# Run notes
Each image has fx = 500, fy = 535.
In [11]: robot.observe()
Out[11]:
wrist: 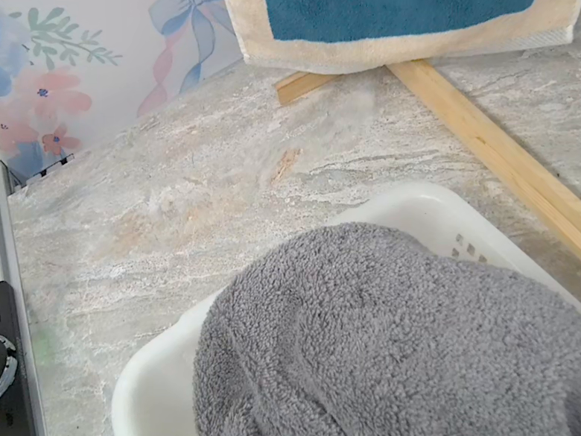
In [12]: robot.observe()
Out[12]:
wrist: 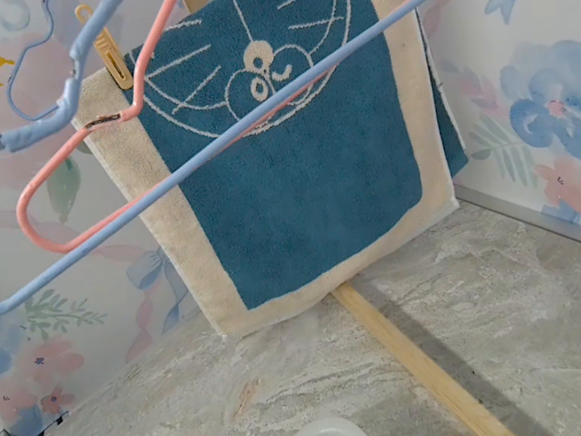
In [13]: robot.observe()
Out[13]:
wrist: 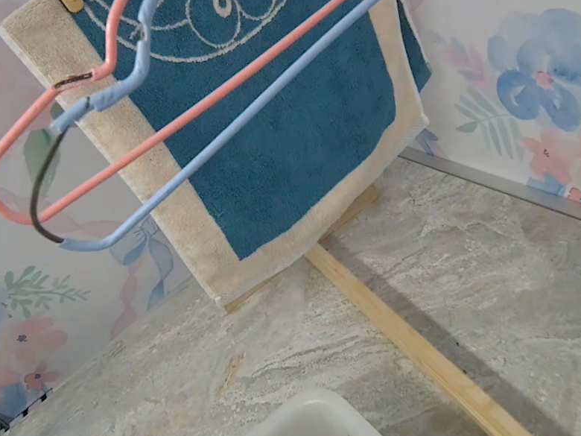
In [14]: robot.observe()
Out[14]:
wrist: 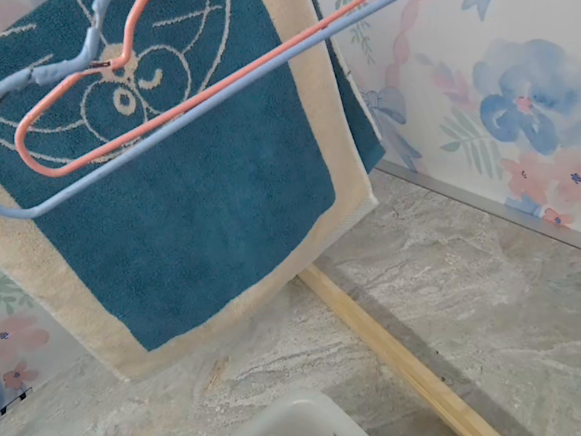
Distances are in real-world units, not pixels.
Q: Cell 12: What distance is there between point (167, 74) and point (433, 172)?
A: 30.0 cm
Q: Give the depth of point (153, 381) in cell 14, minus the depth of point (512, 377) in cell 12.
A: 14.5 cm
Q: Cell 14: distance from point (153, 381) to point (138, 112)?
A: 37.3 cm
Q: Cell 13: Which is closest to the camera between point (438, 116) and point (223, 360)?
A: point (223, 360)
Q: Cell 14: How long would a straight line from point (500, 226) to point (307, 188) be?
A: 30.4 cm
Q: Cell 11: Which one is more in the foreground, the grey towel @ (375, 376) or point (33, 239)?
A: the grey towel @ (375, 376)
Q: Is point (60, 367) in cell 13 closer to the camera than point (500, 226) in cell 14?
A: no
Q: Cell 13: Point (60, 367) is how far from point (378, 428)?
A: 52.8 cm
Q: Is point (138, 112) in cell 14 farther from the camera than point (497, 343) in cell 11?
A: yes
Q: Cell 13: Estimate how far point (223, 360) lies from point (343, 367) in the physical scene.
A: 16.1 cm
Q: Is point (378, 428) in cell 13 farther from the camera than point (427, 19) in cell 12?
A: no
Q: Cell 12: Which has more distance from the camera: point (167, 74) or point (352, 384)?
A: point (352, 384)
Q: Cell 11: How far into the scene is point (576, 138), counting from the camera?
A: 47.8 cm
